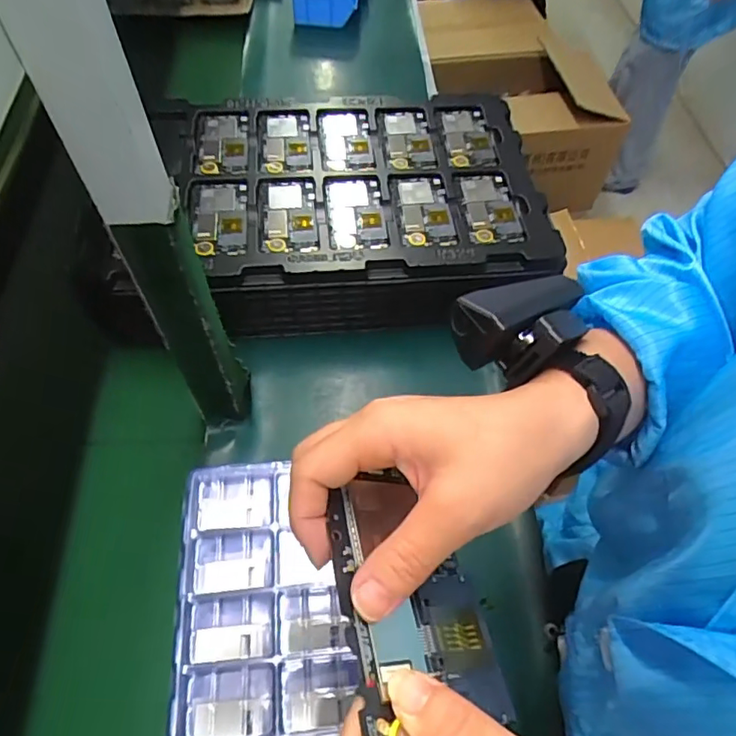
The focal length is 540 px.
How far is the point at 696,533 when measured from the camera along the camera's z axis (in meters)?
0.226

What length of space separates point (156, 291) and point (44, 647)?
0.423 m

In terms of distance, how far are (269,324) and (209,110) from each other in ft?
1.010

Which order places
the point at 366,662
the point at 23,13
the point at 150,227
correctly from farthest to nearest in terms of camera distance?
1. the point at 150,227
2. the point at 23,13
3. the point at 366,662

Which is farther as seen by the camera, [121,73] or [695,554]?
[121,73]

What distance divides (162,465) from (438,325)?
1.234 ft

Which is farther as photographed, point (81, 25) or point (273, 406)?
point (273, 406)

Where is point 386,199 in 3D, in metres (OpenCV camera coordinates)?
(0.023, -0.213, 0.687)

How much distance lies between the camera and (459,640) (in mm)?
218

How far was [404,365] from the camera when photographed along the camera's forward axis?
0.714 meters

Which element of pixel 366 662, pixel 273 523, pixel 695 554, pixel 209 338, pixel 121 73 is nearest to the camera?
pixel 366 662

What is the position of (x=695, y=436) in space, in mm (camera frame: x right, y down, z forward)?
(146, 31, 243)

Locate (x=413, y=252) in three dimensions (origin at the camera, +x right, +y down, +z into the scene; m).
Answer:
(0.053, -0.134, 0.633)

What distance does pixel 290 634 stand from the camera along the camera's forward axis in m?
0.392

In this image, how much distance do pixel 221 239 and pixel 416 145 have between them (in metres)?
0.303

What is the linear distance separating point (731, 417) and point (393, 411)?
0.461 feet

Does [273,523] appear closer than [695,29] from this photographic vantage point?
Yes

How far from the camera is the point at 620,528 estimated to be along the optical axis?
314 mm

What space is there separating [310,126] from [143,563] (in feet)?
1.949

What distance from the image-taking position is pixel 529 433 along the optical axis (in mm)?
213

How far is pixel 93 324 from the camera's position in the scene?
0.620 m

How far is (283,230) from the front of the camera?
2.117ft

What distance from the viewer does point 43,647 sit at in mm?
567
